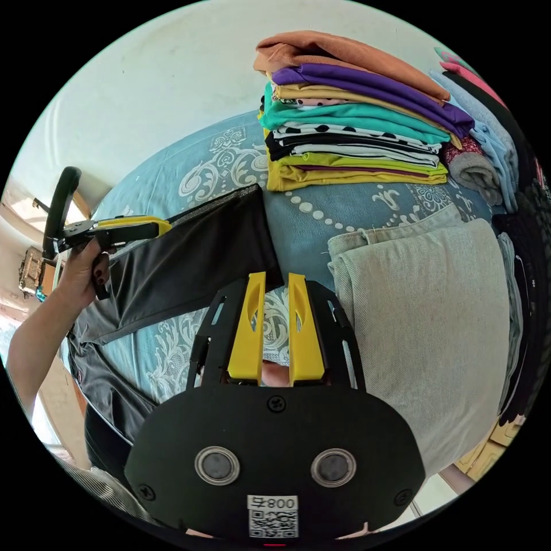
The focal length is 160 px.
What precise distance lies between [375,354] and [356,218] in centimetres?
18.9

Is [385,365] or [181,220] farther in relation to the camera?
[181,220]

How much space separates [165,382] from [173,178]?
48.9cm

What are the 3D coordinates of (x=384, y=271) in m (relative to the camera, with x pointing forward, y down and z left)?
(0.134, -0.011, -0.102)

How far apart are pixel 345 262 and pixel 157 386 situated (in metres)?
0.364

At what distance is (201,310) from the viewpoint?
0.736ft

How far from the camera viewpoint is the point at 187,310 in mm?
226

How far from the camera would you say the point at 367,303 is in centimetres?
13.0

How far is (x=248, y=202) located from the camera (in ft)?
0.817

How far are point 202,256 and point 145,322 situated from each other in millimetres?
179

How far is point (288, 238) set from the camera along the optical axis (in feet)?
0.748

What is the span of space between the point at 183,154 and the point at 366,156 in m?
0.510

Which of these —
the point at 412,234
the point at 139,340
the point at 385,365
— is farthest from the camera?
the point at 139,340

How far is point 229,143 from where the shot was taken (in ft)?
1.069

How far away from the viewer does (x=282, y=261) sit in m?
0.221

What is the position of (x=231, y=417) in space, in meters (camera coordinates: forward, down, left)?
(0.040, 0.044, 0.015)

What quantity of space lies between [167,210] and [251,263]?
27.5 centimetres

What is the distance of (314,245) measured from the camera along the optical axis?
219 mm

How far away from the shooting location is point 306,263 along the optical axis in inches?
8.42

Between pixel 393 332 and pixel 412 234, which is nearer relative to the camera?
pixel 393 332

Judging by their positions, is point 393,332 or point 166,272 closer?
point 393,332

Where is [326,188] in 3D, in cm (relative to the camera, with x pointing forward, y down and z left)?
(23.8, -15.8, -8.2)

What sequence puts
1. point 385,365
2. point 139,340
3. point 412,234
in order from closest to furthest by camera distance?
point 385,365, point 412,234, point 139,340
